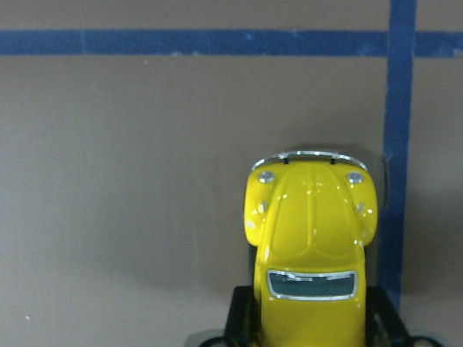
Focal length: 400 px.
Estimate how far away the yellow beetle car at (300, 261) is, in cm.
13.2
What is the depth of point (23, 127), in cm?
16.0
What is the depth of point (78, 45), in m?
0.15
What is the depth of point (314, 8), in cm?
15.2
